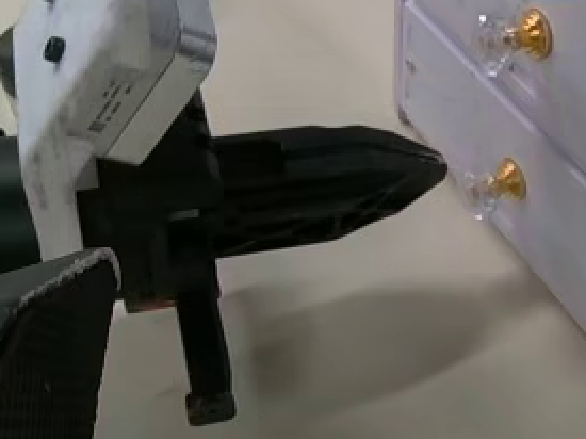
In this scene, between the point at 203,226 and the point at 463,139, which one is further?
the point at 463,139

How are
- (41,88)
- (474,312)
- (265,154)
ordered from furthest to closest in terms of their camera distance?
(474,312)
(265,154)
(41,88)

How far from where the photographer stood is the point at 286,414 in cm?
25.0

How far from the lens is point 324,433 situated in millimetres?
245

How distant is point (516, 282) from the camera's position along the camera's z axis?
27.9 centimetres

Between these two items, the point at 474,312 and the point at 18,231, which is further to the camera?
the point at 474,312

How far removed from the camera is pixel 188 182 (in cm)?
19.2

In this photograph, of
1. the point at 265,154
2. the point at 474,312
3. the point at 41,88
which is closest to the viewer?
the point at 41,88

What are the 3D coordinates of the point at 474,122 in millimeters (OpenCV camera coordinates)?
(59, -32, 269)

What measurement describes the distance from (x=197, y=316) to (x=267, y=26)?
0.703ft

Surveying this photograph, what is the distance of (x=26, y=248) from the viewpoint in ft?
0.673

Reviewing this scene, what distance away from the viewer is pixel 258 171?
0.214m

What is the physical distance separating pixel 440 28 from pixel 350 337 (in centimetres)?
10.3

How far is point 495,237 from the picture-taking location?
0.292m

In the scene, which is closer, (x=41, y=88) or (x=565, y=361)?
(x=41, y=88)

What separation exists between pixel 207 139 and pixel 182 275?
33 millimetres

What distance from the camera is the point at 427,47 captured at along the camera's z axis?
280 mm

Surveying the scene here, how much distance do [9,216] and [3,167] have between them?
0.013 m

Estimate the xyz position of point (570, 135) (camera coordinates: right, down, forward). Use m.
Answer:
(0.074, -0.023, 0.221)

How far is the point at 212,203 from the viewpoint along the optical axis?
0.644ft

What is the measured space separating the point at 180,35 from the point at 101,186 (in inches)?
1.79

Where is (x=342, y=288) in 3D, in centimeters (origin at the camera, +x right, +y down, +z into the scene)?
(1.7, 2.3, 28.2)

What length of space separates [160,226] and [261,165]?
3.4 cm
